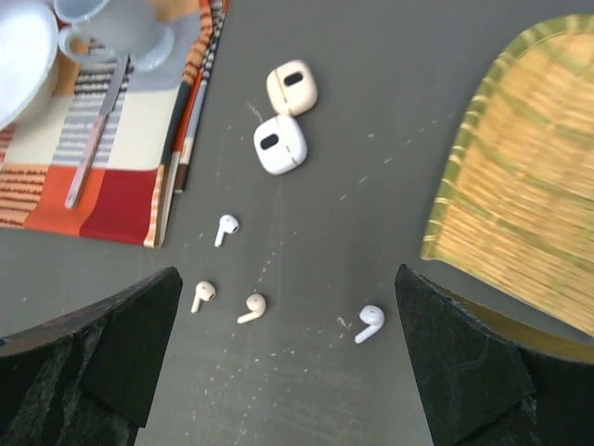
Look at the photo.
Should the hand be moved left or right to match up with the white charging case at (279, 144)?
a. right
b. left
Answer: b
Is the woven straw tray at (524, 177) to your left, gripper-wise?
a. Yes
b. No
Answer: b
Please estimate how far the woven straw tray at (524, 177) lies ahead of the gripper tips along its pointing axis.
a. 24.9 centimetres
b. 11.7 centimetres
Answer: b
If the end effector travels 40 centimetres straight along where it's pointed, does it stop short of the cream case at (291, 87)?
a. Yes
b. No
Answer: b
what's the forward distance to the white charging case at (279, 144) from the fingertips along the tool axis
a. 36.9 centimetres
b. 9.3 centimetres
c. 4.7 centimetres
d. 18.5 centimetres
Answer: d
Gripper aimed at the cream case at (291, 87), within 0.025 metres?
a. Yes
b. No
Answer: b
